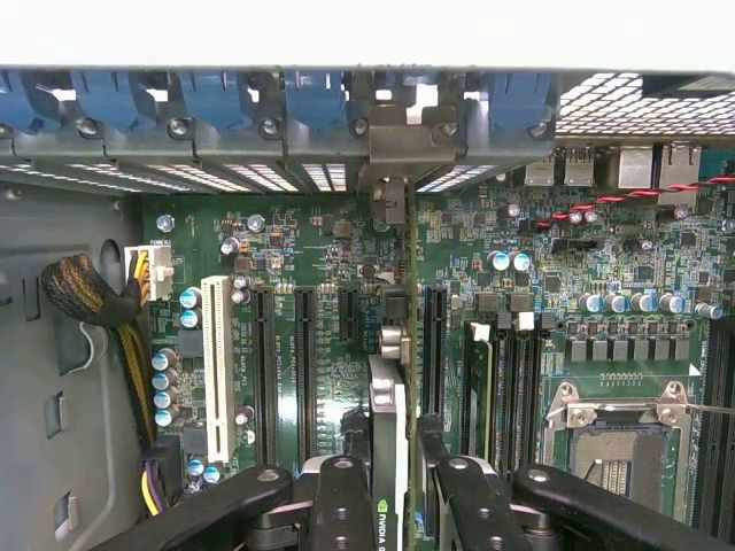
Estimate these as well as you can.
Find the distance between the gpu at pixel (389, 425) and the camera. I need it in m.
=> 0.133
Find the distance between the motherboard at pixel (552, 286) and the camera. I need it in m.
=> 0.218
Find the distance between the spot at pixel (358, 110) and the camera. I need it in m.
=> 0.101
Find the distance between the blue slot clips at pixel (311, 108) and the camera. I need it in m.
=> 0.091
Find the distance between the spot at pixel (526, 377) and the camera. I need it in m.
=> 0.221
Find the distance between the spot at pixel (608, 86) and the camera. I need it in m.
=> 0.119
